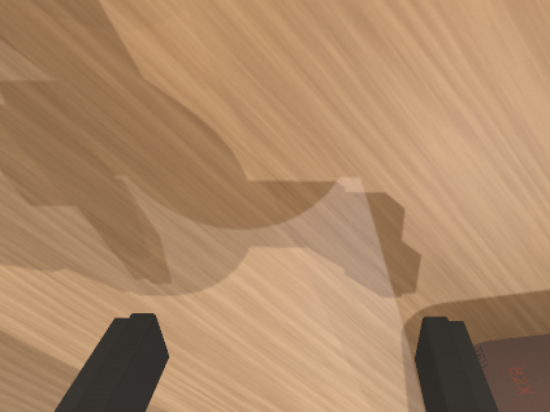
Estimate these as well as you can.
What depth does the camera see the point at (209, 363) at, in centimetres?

It's roughly 13.7 cm from the lens.

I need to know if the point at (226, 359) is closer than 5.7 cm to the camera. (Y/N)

N

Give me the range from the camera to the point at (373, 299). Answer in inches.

Its depth is about 4.6 in.

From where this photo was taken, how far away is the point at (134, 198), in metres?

About 0.110 m.

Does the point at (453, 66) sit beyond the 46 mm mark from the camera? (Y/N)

Y

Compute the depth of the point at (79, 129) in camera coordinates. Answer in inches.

Roughly 4.0 in.

